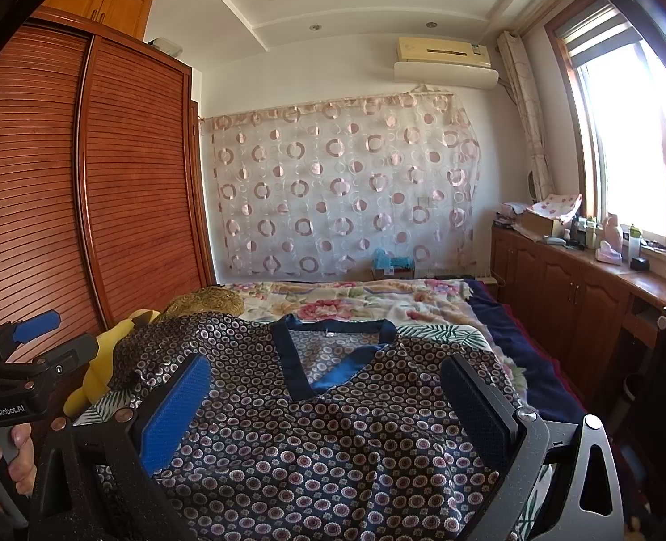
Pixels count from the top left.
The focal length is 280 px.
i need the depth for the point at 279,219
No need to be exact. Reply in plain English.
Along the camera's viewing axis, the point at 279,219 is 89 in out.
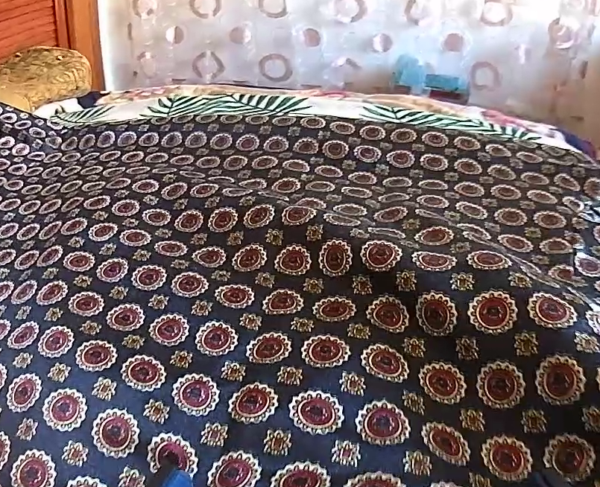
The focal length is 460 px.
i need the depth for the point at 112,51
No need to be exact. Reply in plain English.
Along the camera's viewing axis, the point at 112,51 is 85 in out.
